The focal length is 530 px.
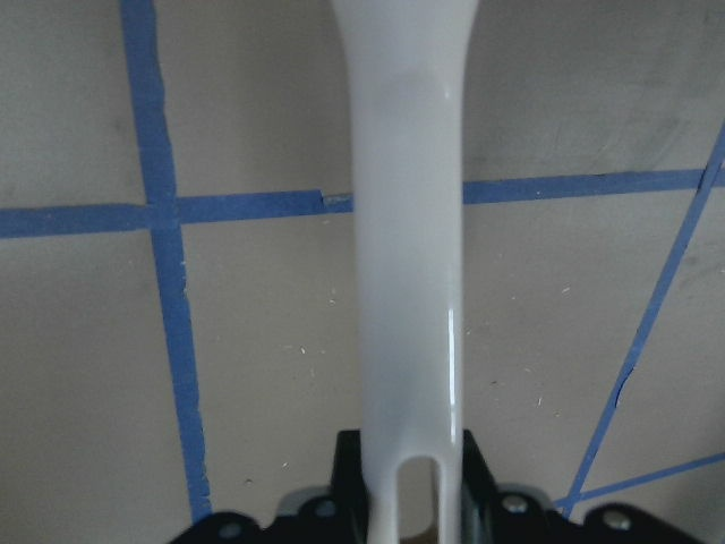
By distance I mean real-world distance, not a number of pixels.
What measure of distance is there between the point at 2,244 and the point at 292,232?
9.3 centimetres

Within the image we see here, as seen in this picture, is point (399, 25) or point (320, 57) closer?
point (399, 25)

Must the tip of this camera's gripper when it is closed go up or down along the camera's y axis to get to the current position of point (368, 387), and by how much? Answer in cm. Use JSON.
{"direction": "up", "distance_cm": 3.3}

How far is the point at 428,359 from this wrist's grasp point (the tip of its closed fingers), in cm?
6.4

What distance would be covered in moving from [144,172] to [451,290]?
0.365 feet

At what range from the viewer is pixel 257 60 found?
16.1cm

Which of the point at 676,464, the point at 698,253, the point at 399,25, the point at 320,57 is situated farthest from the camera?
the point at 676,464

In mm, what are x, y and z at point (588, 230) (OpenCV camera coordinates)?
(103, -20, 242)

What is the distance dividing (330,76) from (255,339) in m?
0.106

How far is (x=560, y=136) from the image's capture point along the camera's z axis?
0.691 feet

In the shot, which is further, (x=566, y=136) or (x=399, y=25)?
(x=566, y=136)

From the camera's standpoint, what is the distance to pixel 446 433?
0.116 m

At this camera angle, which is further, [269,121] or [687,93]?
[687,93]

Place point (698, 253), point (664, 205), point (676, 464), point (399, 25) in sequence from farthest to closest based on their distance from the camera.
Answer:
point (676, 464), point (698, 253), point (664, 205), point (399, 25)

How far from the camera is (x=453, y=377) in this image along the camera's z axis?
114mm

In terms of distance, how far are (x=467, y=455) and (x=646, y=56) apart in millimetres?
170

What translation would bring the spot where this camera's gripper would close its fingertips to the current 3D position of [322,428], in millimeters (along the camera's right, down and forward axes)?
(-32, 17, 92)

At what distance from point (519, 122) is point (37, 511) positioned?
257 mm

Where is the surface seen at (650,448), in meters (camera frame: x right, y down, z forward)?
(0.201, 0.122, 0.368)

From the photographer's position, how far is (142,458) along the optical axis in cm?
22.7

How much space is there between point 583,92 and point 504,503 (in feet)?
0.526

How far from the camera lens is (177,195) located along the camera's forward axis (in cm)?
17.4

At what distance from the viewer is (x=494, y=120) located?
7.79 inches

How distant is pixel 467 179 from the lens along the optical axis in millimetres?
208

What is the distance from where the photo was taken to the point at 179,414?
0.221 m

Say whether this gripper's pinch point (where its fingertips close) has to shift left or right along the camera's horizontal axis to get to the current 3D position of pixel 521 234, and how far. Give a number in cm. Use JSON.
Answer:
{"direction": "right", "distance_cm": 5.7}

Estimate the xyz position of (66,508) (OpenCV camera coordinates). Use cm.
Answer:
(-13.0, 10.2, 22.8)
